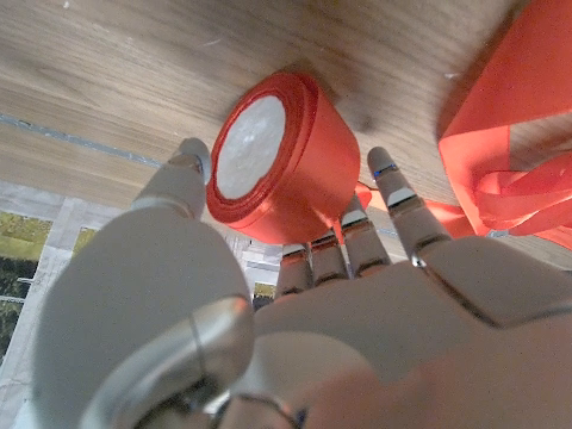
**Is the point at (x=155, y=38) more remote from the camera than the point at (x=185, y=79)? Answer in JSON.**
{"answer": false}

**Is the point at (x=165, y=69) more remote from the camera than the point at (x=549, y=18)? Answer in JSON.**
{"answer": true}

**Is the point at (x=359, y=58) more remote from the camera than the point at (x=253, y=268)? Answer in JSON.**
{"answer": false}

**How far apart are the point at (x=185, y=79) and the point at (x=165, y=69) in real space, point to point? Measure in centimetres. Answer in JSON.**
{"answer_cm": 1.2}

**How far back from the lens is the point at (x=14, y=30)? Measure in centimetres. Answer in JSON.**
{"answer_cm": 15.3}

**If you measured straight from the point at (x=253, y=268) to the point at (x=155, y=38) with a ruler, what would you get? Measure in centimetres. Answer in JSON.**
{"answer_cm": 47.5}

